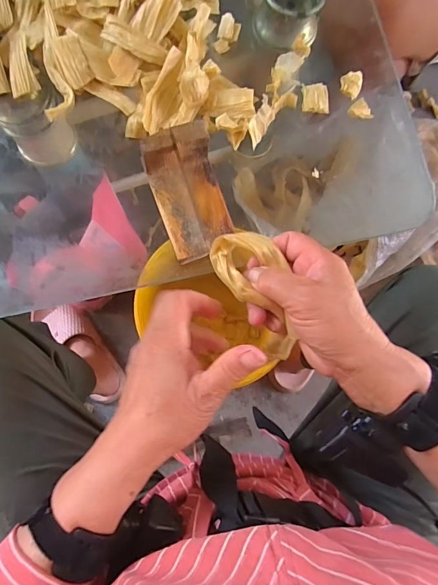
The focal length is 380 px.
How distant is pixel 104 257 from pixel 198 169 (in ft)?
0.922

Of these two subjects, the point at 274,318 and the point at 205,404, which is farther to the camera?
the point at 274,318

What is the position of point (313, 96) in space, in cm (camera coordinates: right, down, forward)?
(9.8, -20.5, 41.3)

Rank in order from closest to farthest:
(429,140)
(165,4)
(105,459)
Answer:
(105,459) → (165,4) → (429,140)

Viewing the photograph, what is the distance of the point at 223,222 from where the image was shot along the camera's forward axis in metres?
0.373

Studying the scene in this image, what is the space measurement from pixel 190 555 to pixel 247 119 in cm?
38.2

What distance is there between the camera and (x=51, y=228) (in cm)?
63.8

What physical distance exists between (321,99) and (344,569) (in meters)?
0.413

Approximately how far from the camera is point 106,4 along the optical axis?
391 millimetres

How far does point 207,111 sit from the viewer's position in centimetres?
39.9

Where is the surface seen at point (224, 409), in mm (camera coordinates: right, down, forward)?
(11, 249, 810)

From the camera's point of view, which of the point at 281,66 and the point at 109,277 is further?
the point at 109,277

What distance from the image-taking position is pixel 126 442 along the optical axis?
248 mm

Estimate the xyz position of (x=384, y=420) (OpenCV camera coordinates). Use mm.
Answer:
(116, 89, 270)

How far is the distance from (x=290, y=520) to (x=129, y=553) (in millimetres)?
119

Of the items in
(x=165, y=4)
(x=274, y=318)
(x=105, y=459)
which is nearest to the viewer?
(x=105, y=459)

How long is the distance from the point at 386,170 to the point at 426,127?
1.434ft

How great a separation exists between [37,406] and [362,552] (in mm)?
303

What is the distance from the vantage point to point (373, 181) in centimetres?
40.9

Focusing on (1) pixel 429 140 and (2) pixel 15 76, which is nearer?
(2) pixel 15 76

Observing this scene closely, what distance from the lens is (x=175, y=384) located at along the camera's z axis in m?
0.253

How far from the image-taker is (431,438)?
257 millimetres

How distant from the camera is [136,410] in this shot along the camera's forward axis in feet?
0.837
